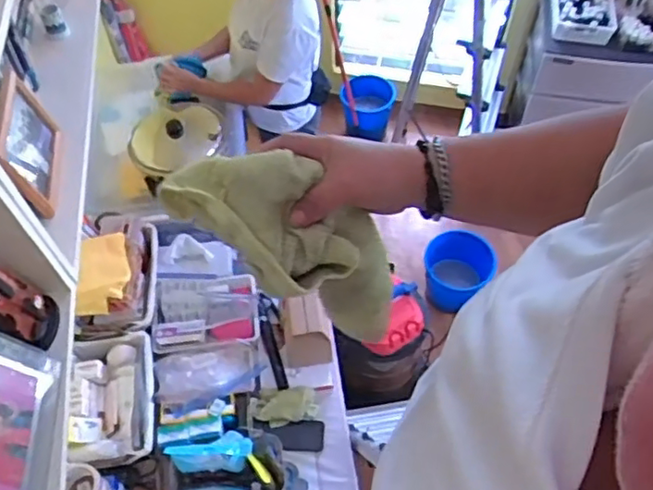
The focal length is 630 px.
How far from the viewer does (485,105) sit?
2300 mm

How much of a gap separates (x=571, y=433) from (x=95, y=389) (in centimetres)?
153.8

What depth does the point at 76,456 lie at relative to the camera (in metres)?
1.46

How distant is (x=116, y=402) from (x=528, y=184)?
136.4cm

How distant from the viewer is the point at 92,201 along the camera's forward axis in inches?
73.33

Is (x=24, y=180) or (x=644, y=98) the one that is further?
(x=24, y=180)

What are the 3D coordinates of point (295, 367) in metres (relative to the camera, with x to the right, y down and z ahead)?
(-0.083, 0.327, 1.681)

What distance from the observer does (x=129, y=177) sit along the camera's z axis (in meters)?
1.85

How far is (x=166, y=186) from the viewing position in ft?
1.54

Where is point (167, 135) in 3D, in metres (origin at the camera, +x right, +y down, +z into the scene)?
(-0.465, -0.321, 1.846)

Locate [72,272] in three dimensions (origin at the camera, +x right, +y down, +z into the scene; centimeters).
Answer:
(-38.7, 4.2, 95.9)

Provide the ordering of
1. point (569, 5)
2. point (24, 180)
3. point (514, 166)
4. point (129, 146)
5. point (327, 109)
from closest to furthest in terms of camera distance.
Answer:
point (514, 166) < point (24, 180) < point (129, 146) < point (569, 5) < point (327, 109)

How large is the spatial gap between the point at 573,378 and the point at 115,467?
1473 mm

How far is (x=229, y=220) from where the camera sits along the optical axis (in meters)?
0.44

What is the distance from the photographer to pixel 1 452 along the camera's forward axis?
0.76 m

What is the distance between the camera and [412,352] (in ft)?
7.05

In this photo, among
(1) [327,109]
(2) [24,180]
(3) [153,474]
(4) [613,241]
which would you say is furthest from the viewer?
(1) [327,109]

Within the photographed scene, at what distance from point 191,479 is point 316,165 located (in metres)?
1.22

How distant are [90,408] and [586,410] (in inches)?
60.10

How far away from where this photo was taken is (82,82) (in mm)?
1348

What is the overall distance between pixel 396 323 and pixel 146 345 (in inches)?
29.28
